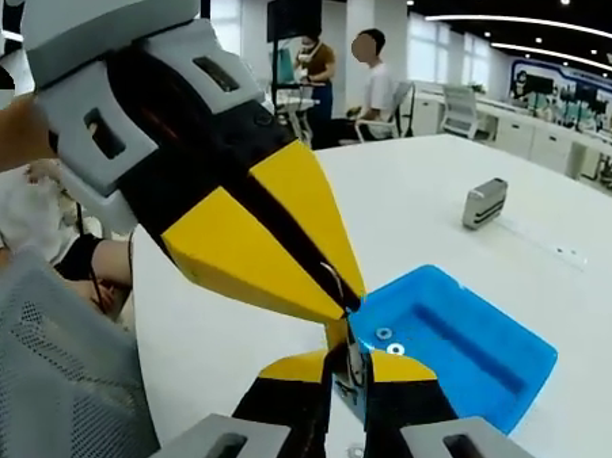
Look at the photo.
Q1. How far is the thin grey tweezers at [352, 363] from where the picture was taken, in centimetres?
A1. I'd estimate 8.9 centimetres.

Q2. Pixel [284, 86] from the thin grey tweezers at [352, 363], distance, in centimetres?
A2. ~193.0 centimetres

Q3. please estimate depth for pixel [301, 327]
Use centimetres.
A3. Its depth is about 28.5 centimetres.

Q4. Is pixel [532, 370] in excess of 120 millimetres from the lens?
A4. yes

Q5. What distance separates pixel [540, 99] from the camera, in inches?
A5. About 118.2 inches from the camera.

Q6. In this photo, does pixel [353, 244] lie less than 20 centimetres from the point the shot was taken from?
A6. no

